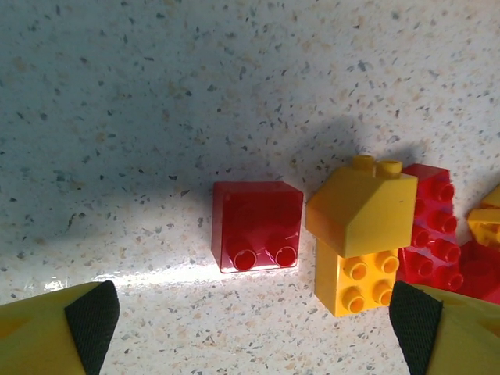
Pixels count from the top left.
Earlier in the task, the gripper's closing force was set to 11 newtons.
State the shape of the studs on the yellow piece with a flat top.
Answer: Round, like short cylinders
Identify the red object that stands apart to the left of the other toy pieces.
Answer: It is a toy building brick.
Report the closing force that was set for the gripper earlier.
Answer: 11 newtons
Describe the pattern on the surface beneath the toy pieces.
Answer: The surface is pale with scattered dark and tan speckles.
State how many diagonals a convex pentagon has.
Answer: A convex pentagon has five diagonals.
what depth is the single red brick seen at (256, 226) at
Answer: Around 11.3 centimeters.
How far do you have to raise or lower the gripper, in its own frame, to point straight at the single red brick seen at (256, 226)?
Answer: I'd say 0.8 centimeters up.
